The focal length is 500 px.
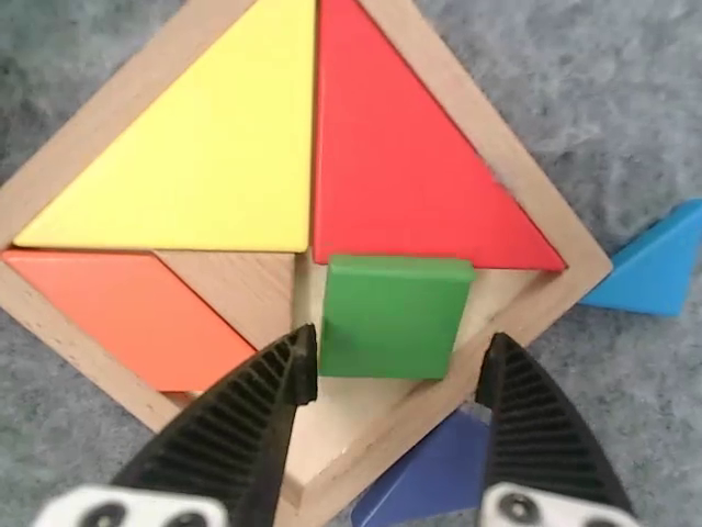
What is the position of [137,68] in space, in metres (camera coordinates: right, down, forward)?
(-0.048, -0.043, 0.114)

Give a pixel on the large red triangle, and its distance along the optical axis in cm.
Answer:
(407, 164), 12.9 cm

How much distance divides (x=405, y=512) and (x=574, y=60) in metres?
0.143

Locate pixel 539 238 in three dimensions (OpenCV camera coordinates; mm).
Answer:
(53, -5, 138)

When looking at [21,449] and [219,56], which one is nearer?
[219,56]

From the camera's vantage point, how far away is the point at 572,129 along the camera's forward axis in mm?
145

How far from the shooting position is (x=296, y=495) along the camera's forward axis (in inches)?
5.81

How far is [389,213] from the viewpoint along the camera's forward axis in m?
0.130

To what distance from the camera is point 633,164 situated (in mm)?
150

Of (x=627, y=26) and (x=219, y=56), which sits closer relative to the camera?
(x=219, y=56)

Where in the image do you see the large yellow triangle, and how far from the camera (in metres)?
(208,142), 0.119 metres

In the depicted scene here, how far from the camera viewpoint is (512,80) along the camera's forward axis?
0.140m

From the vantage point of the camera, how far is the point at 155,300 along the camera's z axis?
125 millimetres

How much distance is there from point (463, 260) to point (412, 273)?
0.056 ft

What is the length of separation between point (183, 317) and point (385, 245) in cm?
5.5

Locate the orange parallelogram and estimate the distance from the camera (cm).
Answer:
[131, 314], 12.6 cm

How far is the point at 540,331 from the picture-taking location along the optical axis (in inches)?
5.77

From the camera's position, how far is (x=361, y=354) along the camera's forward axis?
135mm

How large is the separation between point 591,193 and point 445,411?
7.8 cm

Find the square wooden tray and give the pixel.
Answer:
(115, 110)

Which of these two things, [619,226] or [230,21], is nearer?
[230,21]
